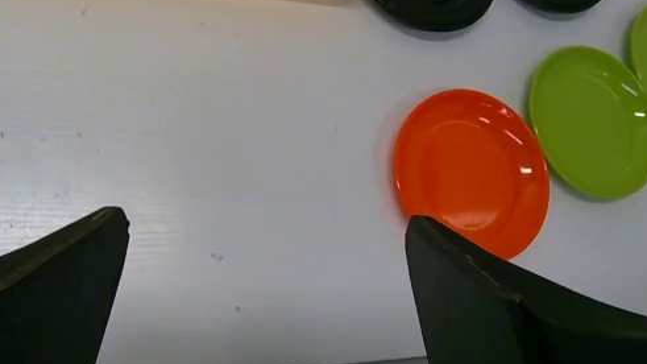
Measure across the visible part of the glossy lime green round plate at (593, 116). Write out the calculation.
Physical span: about 15.0 cm
Edges: (559, 50), (630, 193)
Span in pixels = sqrt((630 - 559)^2 + (193 - 50)^2) = 160 px
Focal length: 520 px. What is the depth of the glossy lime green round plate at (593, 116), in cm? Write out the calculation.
Depth = focal length * physical span / span in pixels = 520 * 15.0 / 160 = 48.8 cm
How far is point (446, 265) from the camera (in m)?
0.111
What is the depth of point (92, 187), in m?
0.366
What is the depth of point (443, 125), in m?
0.450
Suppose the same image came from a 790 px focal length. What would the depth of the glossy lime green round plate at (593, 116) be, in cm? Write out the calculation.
Depth = focal length * physical span / span in pixels = 790 * 15.0 / 160 = 74.1 cm
